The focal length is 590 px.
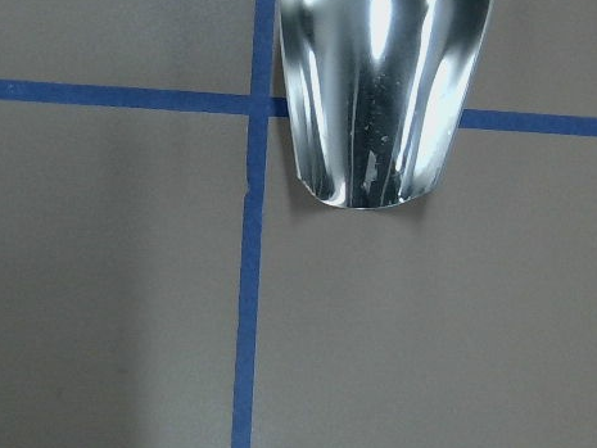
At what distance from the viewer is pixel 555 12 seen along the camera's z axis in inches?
12.69

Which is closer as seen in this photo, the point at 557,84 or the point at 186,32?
the point at 186,32

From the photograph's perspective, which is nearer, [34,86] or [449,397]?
[34,86]

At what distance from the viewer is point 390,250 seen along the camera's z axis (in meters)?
0.314

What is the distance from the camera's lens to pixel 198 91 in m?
0.300

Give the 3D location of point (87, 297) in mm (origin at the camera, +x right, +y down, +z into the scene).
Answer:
(-107, 37, 295)

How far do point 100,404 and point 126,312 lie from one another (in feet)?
0.162

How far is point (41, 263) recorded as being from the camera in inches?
11.48

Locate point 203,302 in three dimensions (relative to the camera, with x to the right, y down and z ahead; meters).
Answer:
(-0.049, 0.040, 0.302)

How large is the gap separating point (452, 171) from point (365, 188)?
56 mm

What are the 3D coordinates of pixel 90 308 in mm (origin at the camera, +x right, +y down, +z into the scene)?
(-105, 43, 295)

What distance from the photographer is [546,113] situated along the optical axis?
323mm

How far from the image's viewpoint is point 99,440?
29.7 centimetres

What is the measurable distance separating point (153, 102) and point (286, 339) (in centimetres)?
13.9

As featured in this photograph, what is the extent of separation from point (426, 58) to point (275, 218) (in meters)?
0.105

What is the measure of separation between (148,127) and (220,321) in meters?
0.105

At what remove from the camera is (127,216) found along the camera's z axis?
296 mm

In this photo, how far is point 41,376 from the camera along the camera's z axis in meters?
0.292

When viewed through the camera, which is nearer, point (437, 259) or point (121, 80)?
point (121, 80)

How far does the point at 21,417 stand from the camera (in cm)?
29.2

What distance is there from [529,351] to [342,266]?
11.2 cm
